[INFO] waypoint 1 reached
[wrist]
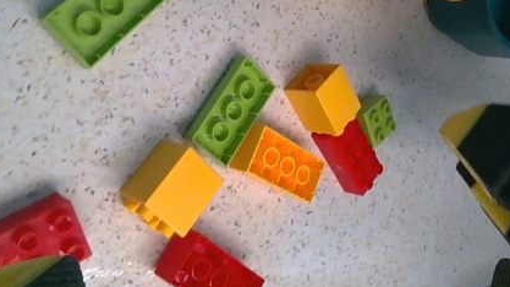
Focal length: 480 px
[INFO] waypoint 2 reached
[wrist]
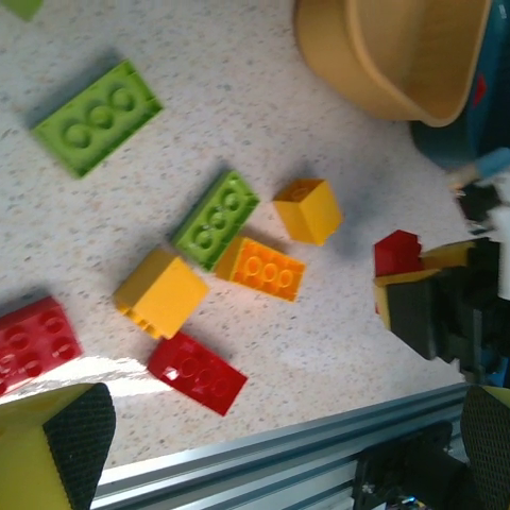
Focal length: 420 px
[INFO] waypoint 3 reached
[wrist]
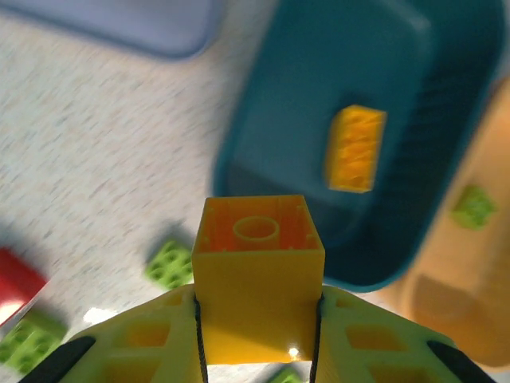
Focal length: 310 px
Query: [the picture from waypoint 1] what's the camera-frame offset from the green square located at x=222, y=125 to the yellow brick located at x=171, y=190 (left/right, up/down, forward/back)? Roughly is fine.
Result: Left 0.02 m / down 0.03 m / back 0.05 m.
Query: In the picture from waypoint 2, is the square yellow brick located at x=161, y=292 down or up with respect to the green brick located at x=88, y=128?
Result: Down.
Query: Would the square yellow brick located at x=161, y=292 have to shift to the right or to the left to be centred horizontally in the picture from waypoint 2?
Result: Right.
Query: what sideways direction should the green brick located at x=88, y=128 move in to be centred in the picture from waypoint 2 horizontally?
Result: Right.
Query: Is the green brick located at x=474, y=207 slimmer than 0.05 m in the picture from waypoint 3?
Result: Yep.
